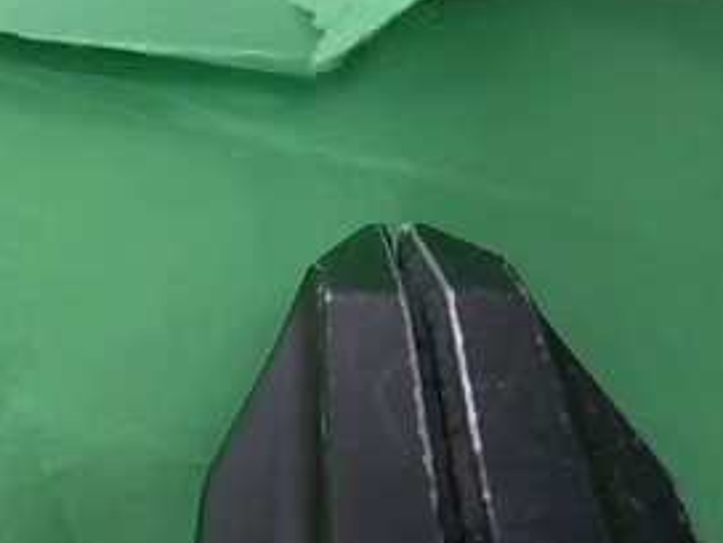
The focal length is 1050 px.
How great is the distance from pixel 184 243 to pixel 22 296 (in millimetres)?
16

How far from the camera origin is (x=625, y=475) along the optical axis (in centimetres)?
6.6

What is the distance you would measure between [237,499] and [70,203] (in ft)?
0.16

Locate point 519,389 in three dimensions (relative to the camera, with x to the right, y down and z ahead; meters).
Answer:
(0.010, 0.007, 0.068)

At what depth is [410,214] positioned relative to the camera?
0.350 ft

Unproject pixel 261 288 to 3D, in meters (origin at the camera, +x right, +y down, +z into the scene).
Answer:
(-0.009, 0.002, 0.099)

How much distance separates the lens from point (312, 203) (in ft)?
0.35

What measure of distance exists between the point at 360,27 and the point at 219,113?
18 mm

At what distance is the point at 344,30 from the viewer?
113 mm

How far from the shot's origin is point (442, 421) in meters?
0.07

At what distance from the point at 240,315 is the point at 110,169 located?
0.02 m

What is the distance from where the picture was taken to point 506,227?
0.356ft

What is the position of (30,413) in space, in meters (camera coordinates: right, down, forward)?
(-0.028, 0.012, 0.089)

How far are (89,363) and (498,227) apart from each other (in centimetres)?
4.3

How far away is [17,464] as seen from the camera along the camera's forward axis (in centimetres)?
8.7

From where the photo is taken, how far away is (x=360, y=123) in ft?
0.37

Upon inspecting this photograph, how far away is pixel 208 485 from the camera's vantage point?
6.8 centimetres
